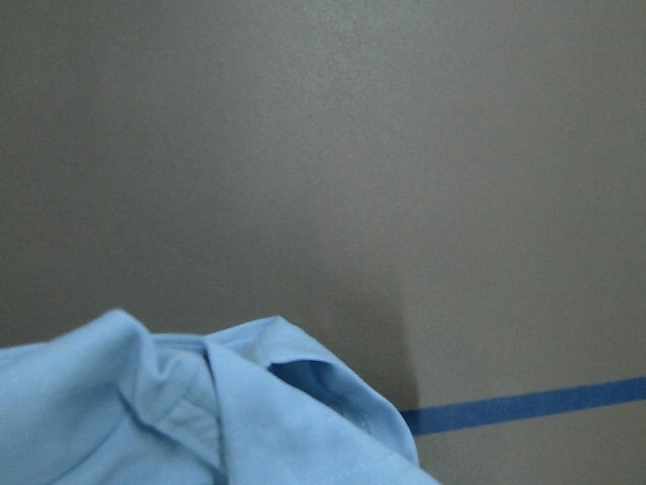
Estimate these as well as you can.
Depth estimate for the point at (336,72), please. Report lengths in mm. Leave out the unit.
183
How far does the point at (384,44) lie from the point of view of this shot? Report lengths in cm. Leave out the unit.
18.9
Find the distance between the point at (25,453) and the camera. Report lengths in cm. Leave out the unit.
14.6
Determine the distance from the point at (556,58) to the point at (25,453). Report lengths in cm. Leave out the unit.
25.3
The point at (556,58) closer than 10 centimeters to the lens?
No
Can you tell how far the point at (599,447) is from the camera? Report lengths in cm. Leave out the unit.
19.5
